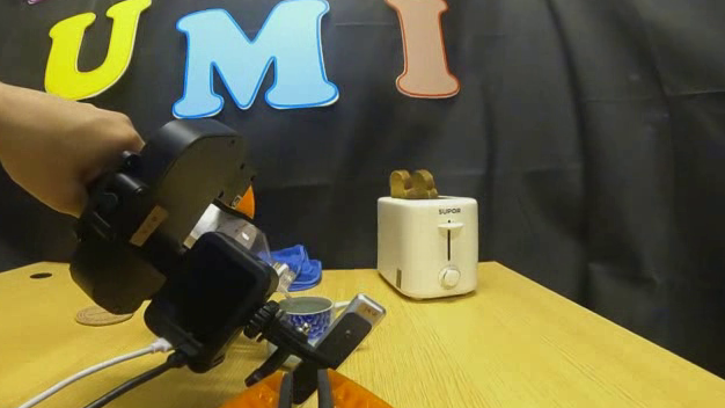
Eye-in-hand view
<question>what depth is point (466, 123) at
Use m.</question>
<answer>Approximately 0.782 meters.</answer>
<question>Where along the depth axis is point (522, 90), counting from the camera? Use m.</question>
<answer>That's 0.756 meters.</answer>
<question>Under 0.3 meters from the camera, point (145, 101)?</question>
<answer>nope</answer>
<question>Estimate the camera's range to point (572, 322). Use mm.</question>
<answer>Close to 393 millimeters.</answer>
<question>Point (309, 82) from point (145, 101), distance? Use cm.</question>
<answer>I'd say 36.2 centimeters.</answer>
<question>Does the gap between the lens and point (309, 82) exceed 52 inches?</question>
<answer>nope</answer>
